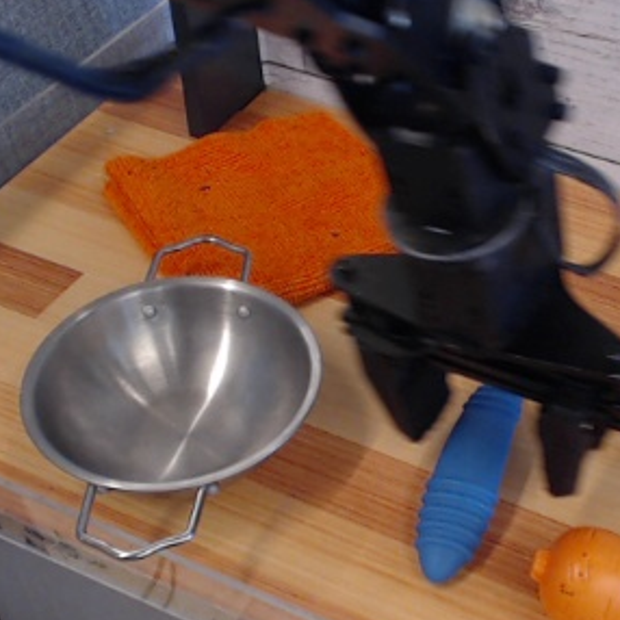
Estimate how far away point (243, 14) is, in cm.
27.0
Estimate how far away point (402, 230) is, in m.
0.35
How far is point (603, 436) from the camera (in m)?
0.43
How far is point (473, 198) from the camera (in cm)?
33.4
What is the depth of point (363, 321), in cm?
41.2
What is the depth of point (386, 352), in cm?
40.8
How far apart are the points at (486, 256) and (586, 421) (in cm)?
6.8
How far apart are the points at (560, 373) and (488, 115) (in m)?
0.10
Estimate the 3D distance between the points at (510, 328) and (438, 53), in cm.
11.6
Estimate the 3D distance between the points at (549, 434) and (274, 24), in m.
0.16
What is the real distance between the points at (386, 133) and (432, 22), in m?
0.06
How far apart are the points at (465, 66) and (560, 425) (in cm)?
12.8
